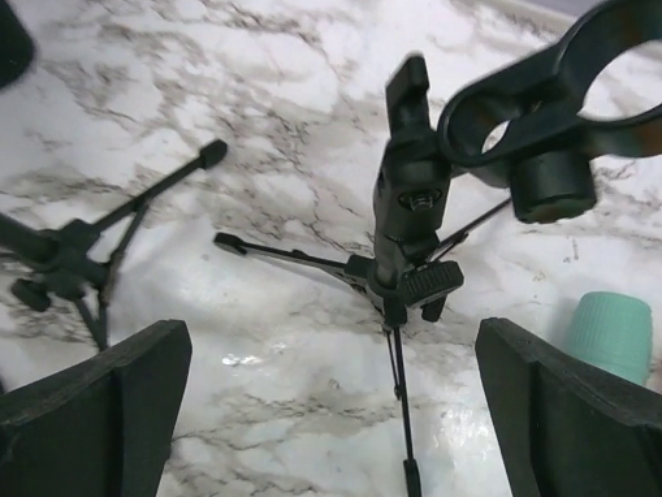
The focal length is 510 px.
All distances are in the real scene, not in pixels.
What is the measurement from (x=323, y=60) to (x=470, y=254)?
0.568 feet

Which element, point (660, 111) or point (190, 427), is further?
point (190, 427)

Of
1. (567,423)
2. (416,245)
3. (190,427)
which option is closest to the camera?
(567,423)

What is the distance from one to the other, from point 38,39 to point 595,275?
16.74 inches

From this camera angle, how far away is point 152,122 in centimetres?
36.2

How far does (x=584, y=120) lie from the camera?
0.10 metres

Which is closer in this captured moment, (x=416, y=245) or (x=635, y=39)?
(x=635, y=39)

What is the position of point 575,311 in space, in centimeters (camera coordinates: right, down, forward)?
(14.0, 3.6, 28.5)

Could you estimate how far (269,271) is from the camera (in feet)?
1.06

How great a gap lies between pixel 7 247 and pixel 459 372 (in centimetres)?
24.4

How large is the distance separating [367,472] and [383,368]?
59mm

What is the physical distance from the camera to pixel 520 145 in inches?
4.24

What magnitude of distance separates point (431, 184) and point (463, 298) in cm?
19.7

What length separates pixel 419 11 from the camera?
1.231ft

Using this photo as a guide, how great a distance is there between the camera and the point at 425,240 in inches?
6.33

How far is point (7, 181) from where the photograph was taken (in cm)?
35.6

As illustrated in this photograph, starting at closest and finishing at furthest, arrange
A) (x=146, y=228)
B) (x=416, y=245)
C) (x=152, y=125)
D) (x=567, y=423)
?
1. (x=567, y=423)
2. (x=416, y=245)
3. (x=146, y=228)
4. (x=152, y=125)

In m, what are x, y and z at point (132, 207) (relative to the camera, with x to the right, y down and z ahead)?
(-0.114, -0.023, 0.299)

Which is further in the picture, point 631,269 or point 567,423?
point 631,269

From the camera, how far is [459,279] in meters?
0.17

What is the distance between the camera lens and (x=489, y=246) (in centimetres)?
32.0

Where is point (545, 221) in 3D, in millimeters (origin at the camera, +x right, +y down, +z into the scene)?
(49, -6, 114)

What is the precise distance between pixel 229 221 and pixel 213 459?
0.15 metres
